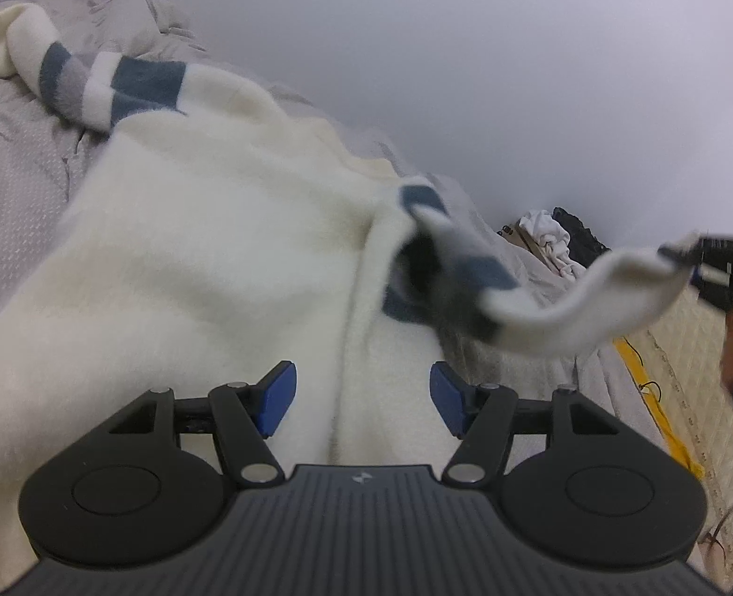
Operator: What distance is the surface at <621, 175> from the camera at?
Robot: 107.6 cm, roughly.
Operator: Tell which is farther away: the surface at <472, 433> or the surface at <151, 167>.
Robot: My answer is the surface at <151, 167>.
Operator: How far away does the surface at <563, 193> sit from the point where this was shot?
Robot: Somewhere near 117.1 cm.
Operator: Let me check the distance from the surface at <175, 58> to the surface at <472, 433>.
Robot: I'd say 65.8 cm.
